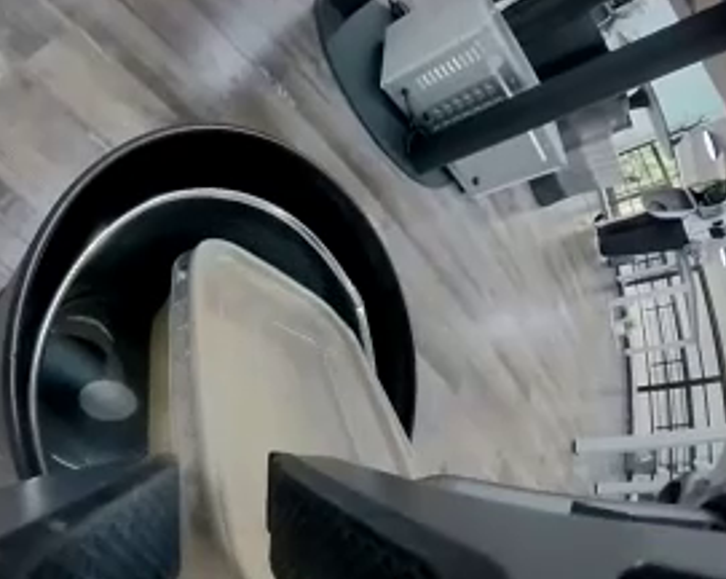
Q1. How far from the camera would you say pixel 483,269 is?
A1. 1.22 metres

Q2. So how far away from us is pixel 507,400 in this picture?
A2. 1.20 metres

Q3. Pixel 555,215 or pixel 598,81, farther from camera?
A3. pixel 555,215

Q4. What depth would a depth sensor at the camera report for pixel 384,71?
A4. 0.91 metres

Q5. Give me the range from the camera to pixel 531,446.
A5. 1.33 metres

